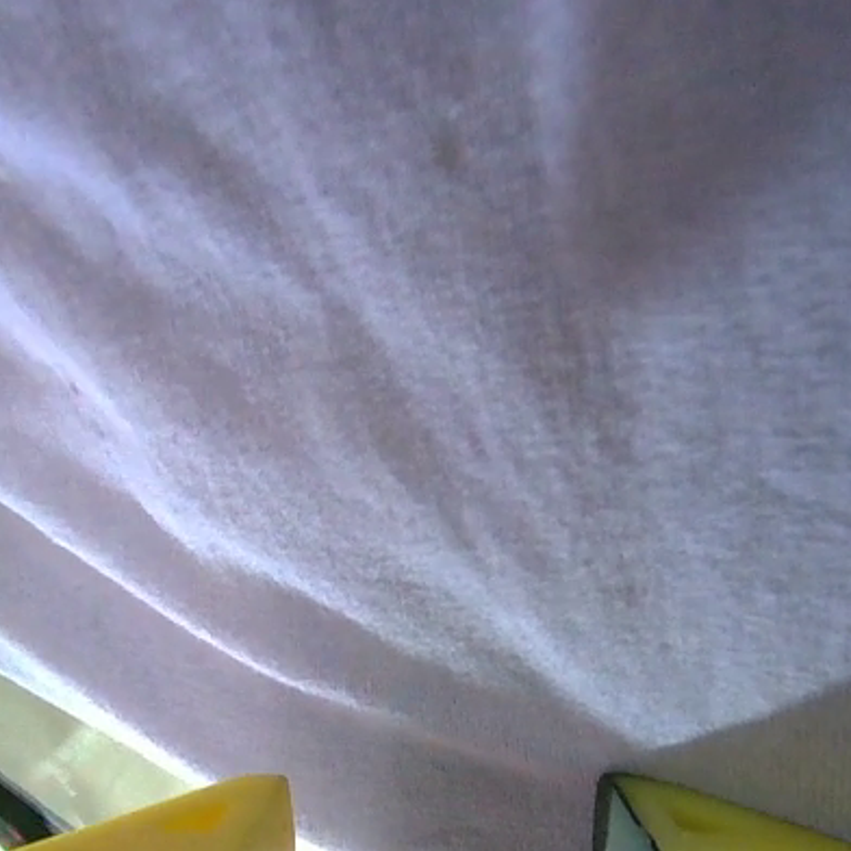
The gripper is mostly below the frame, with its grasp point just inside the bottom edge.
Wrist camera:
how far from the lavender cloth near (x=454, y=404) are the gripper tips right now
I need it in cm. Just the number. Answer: 4.7
